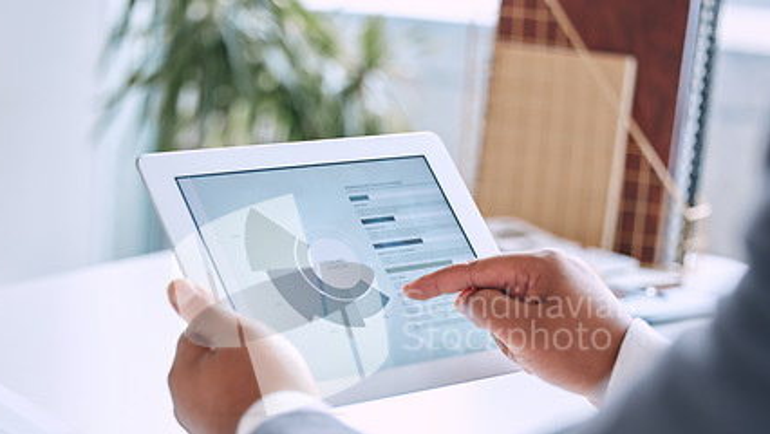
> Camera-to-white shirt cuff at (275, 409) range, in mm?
about 903 millimetres
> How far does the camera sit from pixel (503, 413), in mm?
about 1163 millimetres
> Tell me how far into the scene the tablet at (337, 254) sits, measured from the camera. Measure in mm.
about 1044 millimetres
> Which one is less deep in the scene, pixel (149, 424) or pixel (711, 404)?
pixel (711, 404)
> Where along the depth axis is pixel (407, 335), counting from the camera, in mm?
about 1051 millimetres
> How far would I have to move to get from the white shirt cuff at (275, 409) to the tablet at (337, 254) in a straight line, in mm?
about 172 millimetres
